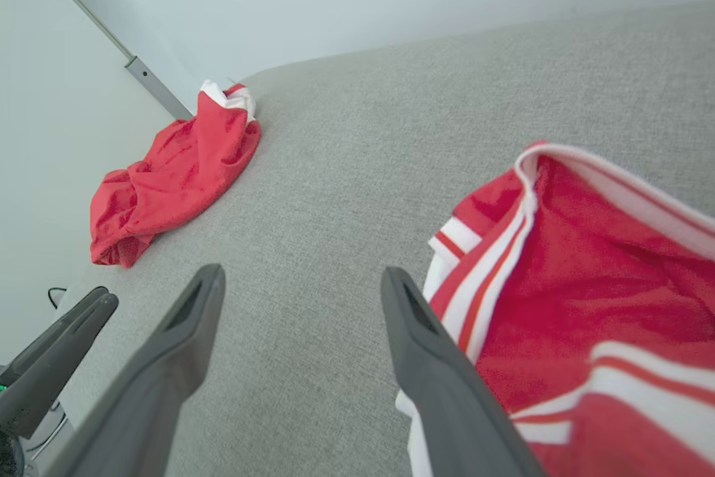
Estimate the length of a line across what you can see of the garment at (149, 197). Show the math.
True size ≈ 22.0 cm
Opposite edges: (91, 252), (253, 101)
Size in the image = sqrt((253 - 91)^2 + (252 - 101)^2) = 221 px
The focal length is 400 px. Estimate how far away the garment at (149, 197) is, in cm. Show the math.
Distance = focal length * true size / size in the image = 400 * 22.0 / 221 = 39.8 cm
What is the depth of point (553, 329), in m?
0.17
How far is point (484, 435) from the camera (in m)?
0.06
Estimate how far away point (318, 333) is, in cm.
23.8
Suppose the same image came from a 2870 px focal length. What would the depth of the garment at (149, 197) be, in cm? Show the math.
Distance = focal length * true size / size in the image = 2870 * 22.0 / 221 = 285.7 cm
